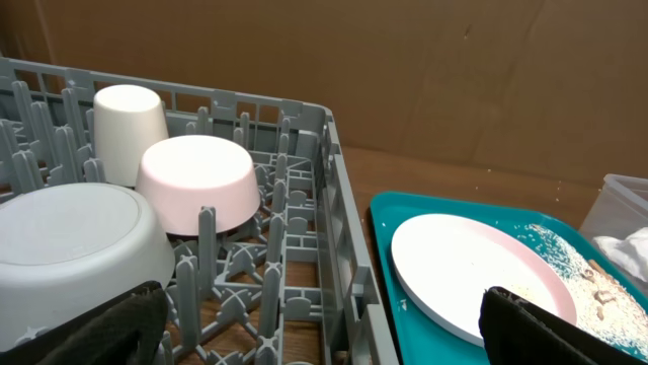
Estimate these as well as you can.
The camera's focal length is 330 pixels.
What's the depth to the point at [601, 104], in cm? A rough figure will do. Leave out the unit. 59
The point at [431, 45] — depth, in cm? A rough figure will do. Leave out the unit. 54
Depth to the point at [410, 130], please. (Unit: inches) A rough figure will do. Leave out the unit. 24
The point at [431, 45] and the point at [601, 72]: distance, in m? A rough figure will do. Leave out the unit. 0.30
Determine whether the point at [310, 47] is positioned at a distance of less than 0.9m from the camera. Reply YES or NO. YES.
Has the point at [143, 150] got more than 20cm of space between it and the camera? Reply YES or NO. YES.
